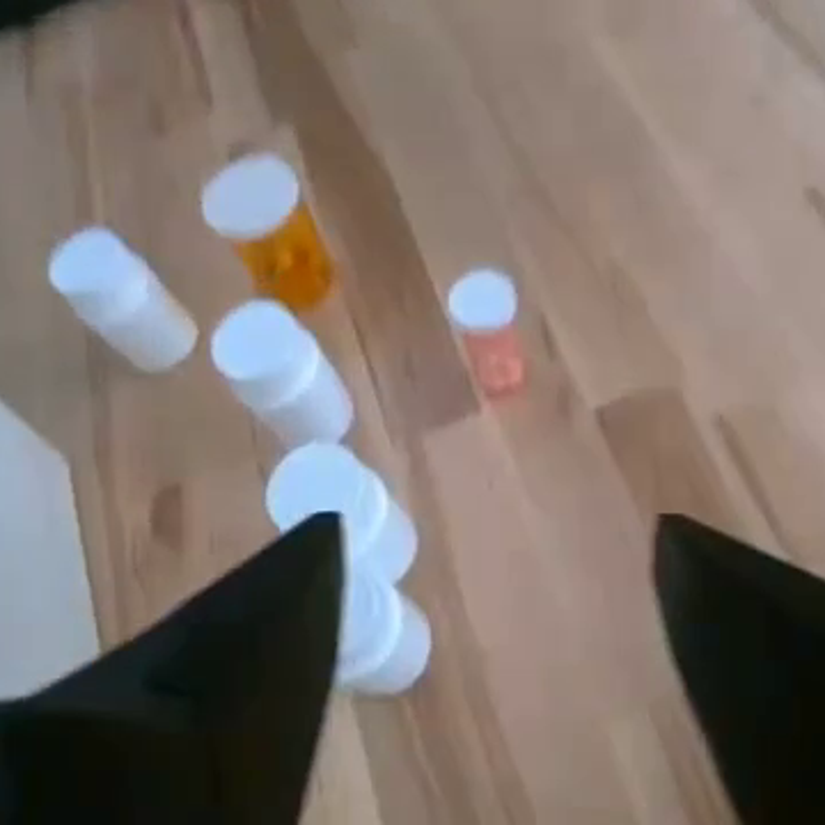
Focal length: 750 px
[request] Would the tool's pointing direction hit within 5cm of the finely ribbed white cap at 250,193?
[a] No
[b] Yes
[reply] a
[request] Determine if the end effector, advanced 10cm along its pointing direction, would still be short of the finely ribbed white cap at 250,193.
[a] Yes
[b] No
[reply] a
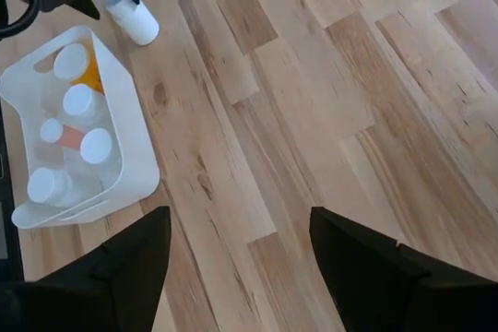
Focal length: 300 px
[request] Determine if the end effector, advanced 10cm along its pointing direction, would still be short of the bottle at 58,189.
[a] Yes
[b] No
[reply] a
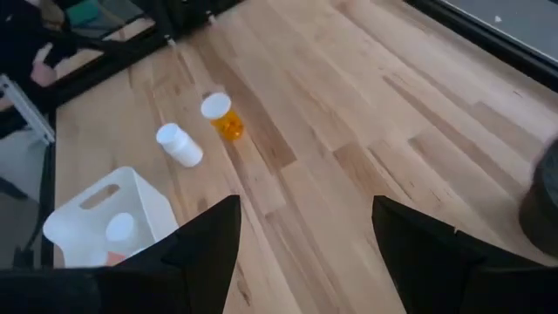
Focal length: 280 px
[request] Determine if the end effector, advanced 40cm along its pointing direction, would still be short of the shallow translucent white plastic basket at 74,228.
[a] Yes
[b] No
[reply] b
